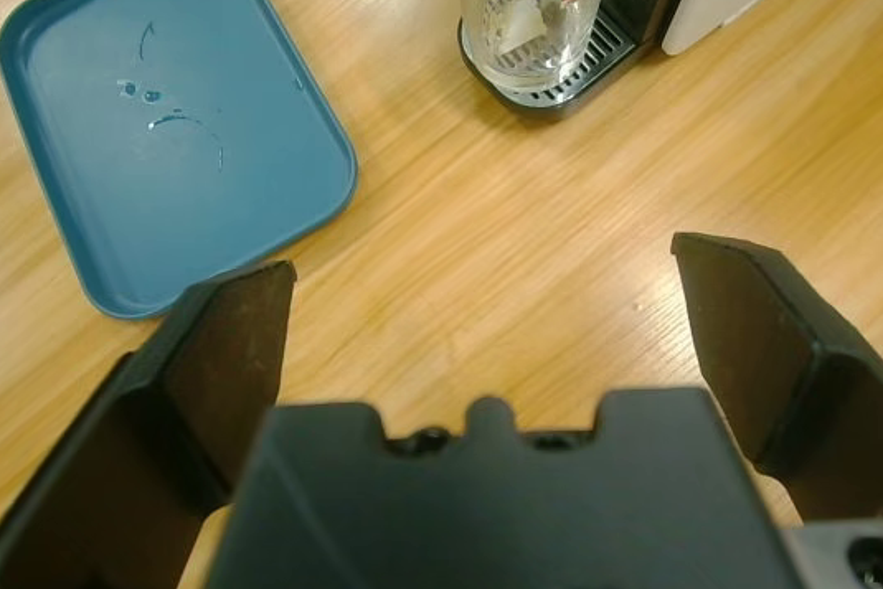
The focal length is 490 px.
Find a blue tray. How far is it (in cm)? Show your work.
Pixel: (188, 146)
Edges: (41, 182), (292, 46)
Size in the image = √((292 − 41)² + (182 − 46)²) = 285 px
Real size ≈ 17.1 cm
Distance from the camera = focal length × real size / size in the image = 490 × 17.1 / 285 = 29.4 cm
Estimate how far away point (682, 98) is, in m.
0.287
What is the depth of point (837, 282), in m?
0.264
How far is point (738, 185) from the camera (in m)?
0.276
